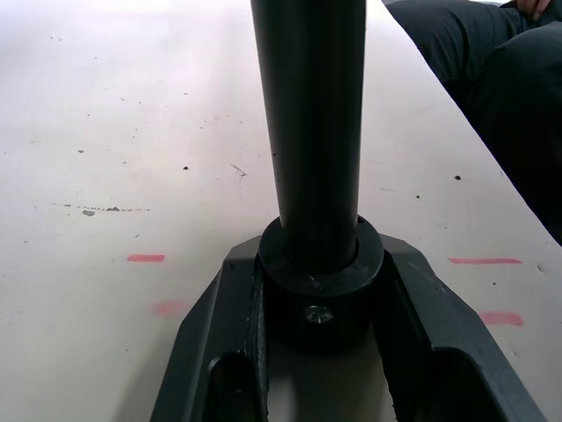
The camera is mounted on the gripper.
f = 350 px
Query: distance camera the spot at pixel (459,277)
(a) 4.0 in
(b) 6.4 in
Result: a
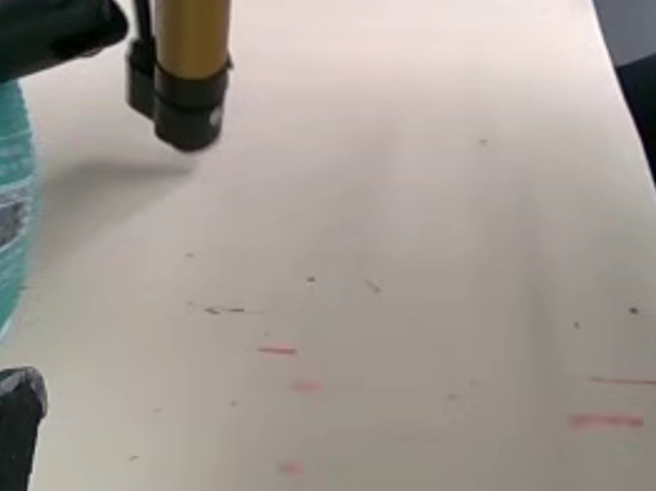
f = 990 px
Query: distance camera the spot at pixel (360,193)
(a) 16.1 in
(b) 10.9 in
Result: a
